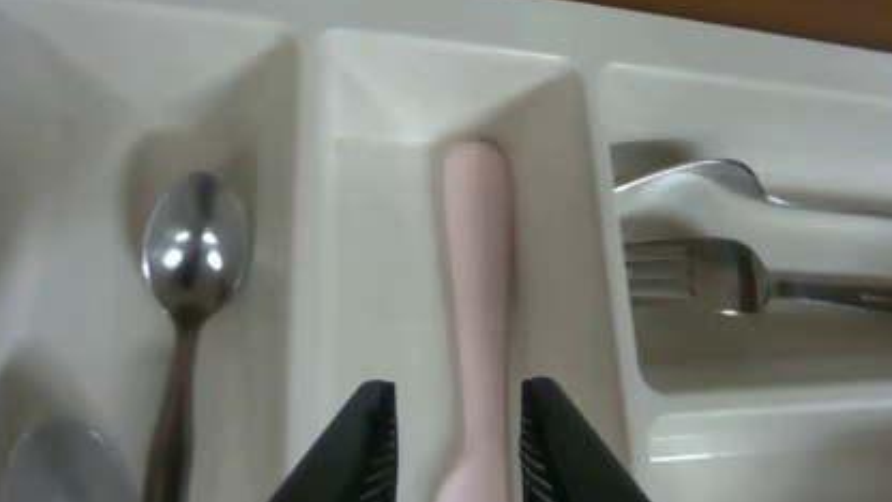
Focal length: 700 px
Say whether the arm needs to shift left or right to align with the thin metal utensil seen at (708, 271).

Right

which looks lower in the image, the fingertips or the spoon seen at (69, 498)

The spoon seen at (69, 498)

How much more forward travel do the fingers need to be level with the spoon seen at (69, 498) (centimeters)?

3.3 cm

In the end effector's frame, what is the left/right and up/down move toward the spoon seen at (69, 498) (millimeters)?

86 mm left / 60 mm down

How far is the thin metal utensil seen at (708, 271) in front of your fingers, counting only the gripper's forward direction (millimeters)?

123 mm

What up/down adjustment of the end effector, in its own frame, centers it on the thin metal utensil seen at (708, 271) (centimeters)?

6.1 cm down

